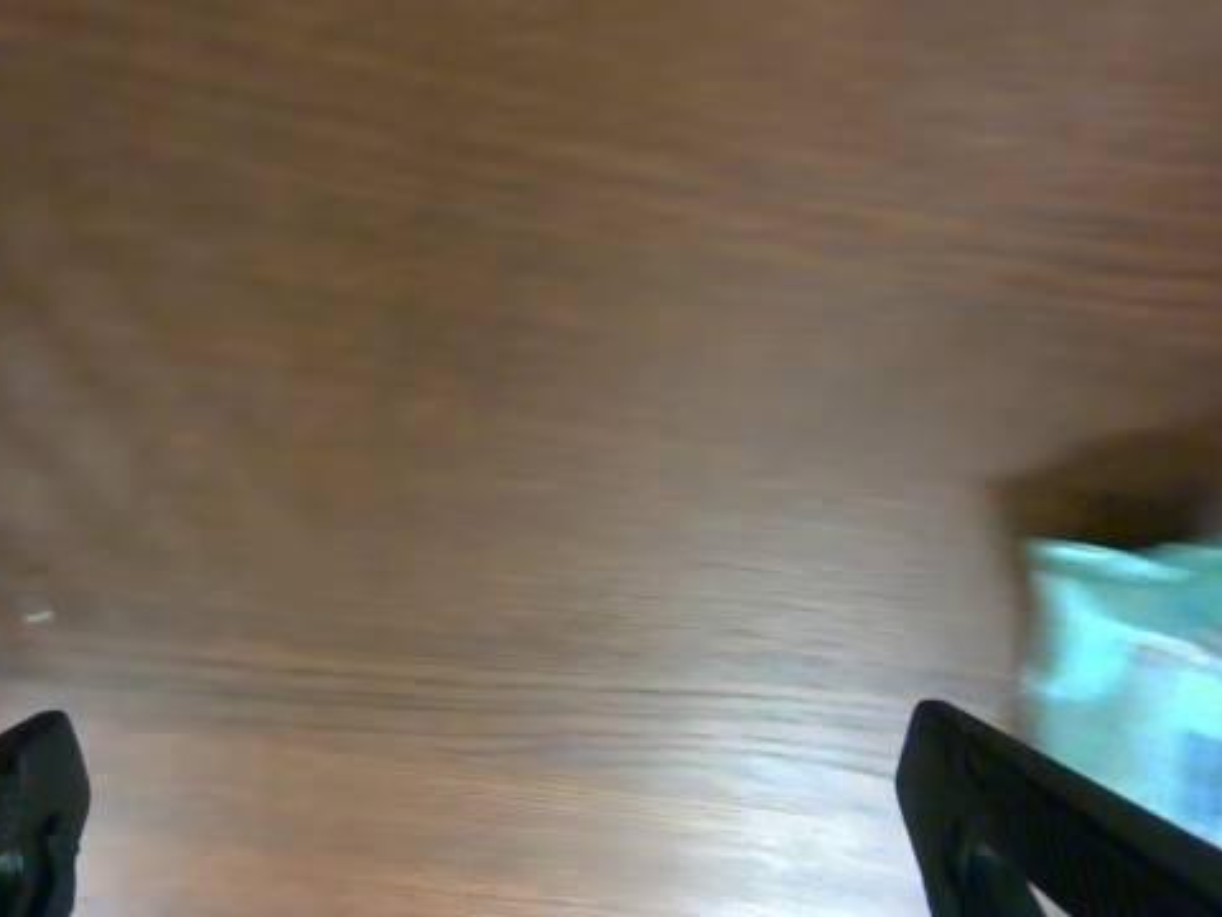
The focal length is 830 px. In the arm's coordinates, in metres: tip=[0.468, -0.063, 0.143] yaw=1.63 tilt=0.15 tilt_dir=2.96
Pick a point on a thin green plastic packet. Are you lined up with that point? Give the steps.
Thin green plastic packet: pixel (1167, 678)
Going straight down, the gripper lands at: (477, 422)
Gap right in the image ≈ 0.210 m
Gap up in the image ≈ -0.077 m
Image right, in the arm's axes = (cos(yaw), sin(yaw)) = (cos(1.63), sin(1.63)) = (-0.059, 0.998)
Image up, in the arm's axes = (-sin(yaw), cos(yaw)) = (-0.998, -0.059)
Move = gap right × image right + gap up × image up = 0.210 × (-0.059, 0.998) + (-0.077) × (-0.998, -0.059) = (0.064, 0.214) m
Target = tip + move = (0.468, -0.063) + (0.064, 0.214) = (0.532, 0.151) m
Length of the move = √(0.064² + 0.214²) = 0.223 m
Lined up (within 0.02 m)? 0.223 ≥ 0.02, so no
